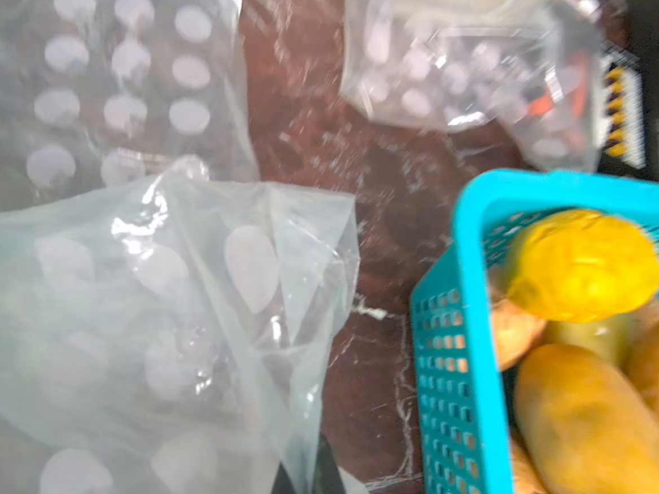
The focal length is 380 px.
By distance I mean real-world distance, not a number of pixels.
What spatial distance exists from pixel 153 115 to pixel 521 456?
28.6 centimetres

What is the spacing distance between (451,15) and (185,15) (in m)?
0.24

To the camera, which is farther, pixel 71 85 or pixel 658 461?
pixel 71 85

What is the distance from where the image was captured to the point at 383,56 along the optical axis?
308 mm

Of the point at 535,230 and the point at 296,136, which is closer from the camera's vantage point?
the point at 535,230

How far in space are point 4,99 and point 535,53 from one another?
1.384 ft

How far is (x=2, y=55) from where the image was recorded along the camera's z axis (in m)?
0.22

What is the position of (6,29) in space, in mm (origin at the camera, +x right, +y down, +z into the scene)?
(-205, -129, 223)

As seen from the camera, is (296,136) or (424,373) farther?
(296,136)

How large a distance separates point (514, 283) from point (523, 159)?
19.4 cm

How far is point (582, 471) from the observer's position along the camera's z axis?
18.4 centimetres

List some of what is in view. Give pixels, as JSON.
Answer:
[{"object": "clear zipper bag", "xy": [116, 342]}]

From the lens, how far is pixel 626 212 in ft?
0.72

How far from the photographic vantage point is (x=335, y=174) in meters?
0.28

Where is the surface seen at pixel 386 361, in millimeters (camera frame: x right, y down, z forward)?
(37, 72, 261)

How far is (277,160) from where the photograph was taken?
267 millimetres

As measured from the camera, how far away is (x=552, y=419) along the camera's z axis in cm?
19.6

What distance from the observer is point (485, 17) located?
0.37 m
